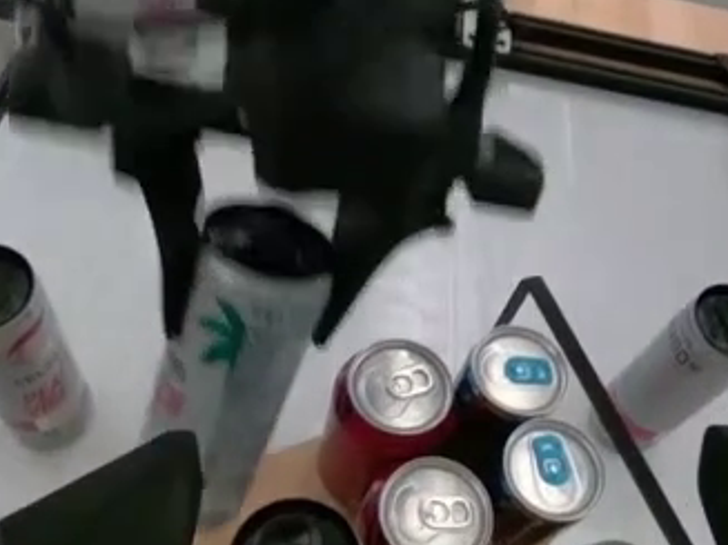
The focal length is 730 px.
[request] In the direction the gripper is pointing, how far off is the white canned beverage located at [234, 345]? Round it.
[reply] 0.16 m.
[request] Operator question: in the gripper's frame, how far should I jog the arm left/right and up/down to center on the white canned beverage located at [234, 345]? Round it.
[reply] Left by 0.07 m, then down by 0.04 m.
